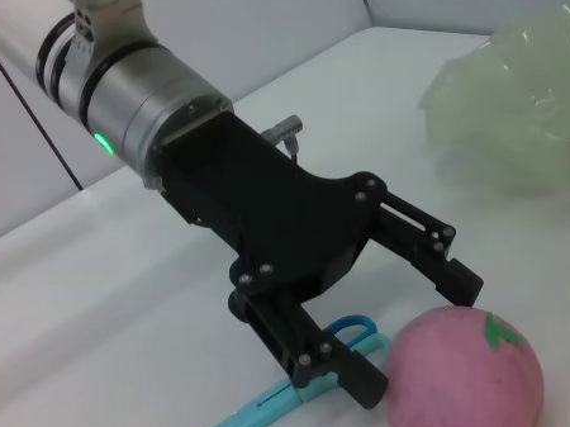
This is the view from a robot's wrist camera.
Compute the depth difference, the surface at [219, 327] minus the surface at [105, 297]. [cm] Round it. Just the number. -11
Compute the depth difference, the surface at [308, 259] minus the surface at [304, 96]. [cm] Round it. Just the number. -49
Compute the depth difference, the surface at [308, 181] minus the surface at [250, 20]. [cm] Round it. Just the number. -54
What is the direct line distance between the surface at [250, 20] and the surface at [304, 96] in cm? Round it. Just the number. 13
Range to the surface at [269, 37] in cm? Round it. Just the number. 90
